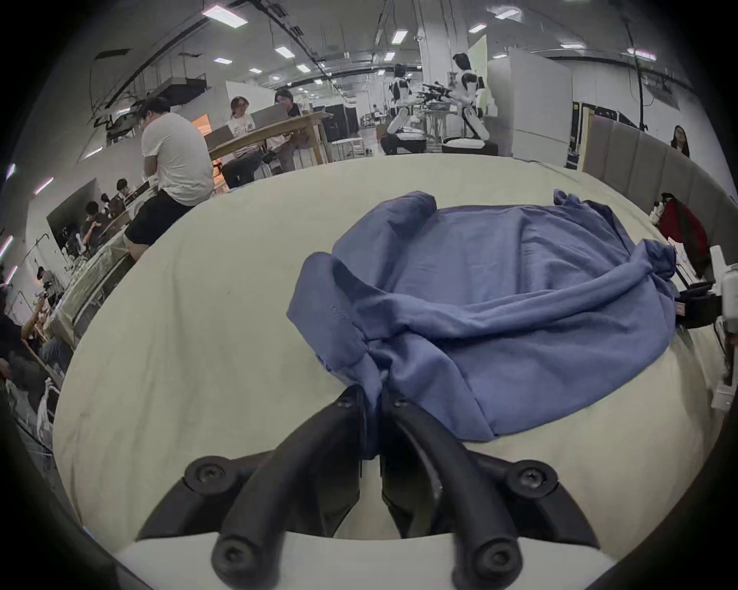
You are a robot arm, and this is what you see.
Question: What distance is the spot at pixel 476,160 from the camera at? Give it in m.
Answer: Seen from the camera, the spot at pixel 476,160 lies at a depth of 0.614 m.

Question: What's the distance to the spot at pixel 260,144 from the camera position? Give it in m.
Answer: Looking through the camera, the spot at pixel 260,144 is about 1.805 m away.

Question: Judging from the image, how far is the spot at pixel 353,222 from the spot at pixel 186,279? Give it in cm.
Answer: The actual distance between the spot at pixel 353,222 and the spot at pixel 186,279 is close to 30.1 cm.

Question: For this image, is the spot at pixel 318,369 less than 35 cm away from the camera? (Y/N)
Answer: Y.

